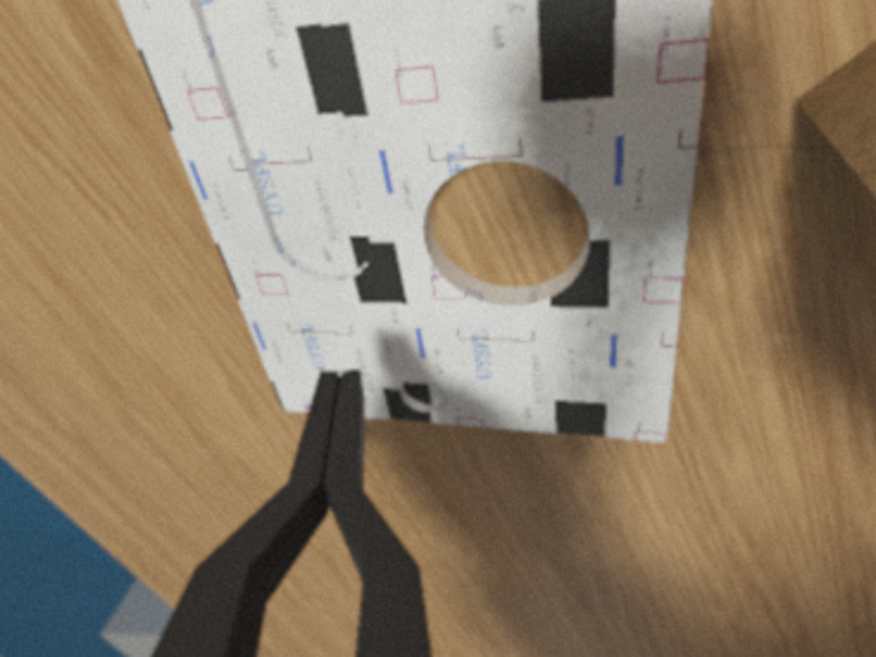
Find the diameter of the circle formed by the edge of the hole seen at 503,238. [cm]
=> 4.0 cm
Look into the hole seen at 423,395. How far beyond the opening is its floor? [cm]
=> 0.3 cm
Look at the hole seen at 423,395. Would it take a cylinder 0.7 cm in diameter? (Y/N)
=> Y
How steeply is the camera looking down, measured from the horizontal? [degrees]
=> 49 deg
